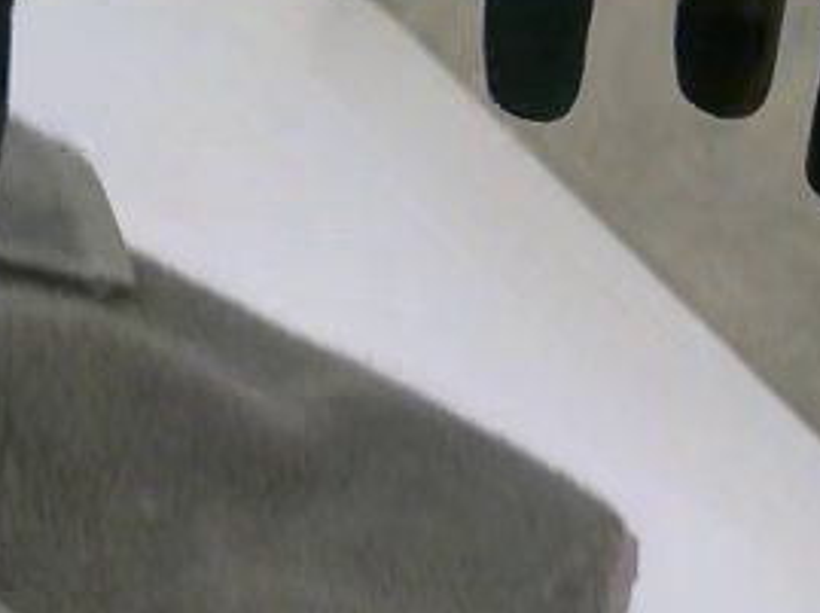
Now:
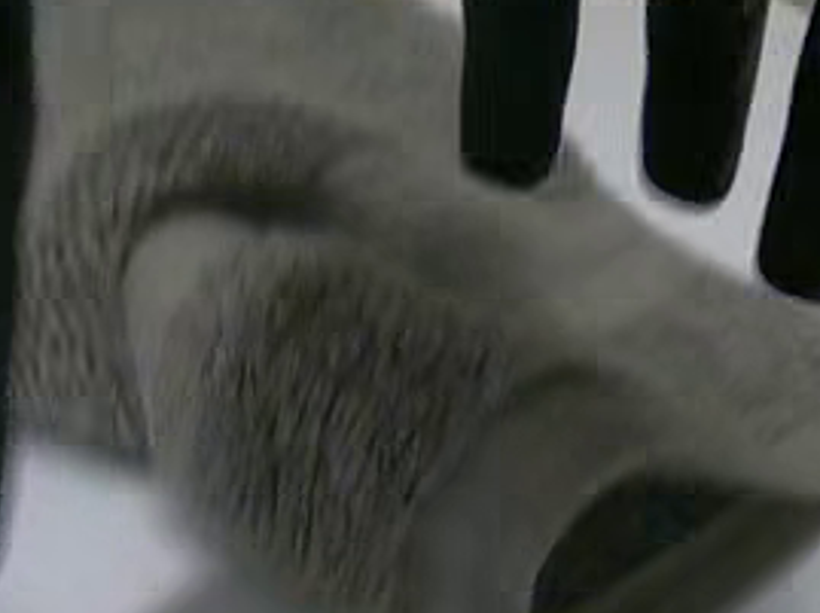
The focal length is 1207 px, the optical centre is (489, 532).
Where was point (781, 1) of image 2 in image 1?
out of view
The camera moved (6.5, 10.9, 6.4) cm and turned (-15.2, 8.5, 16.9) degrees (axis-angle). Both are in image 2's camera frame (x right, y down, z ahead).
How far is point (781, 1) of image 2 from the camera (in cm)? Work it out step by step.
In image 1: out of view, so can't triangulate
Depth by eye ≈ 59.3 cm
